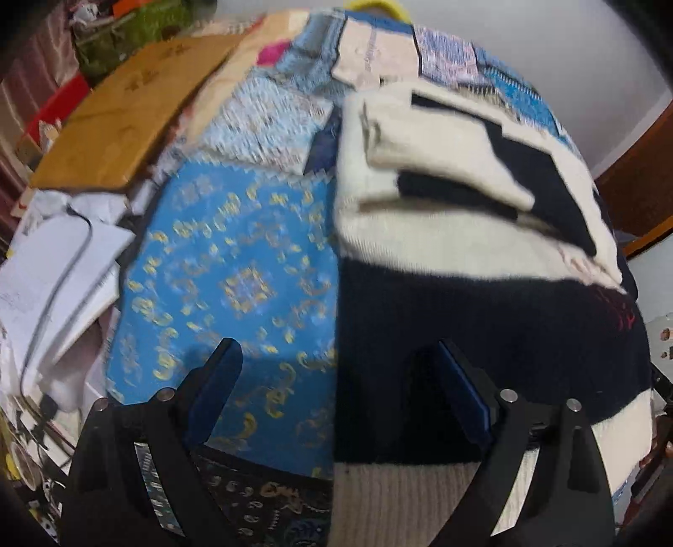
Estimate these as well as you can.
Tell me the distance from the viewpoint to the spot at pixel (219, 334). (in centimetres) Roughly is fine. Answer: 14 centimetres
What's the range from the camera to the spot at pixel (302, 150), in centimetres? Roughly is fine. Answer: 21 centimetres
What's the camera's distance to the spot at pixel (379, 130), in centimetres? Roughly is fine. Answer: 15 centimetres
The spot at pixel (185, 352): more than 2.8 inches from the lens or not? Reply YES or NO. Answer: YES
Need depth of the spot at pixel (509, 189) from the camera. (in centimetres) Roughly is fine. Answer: 15 centimetres
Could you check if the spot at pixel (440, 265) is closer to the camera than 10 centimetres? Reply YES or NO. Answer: NO
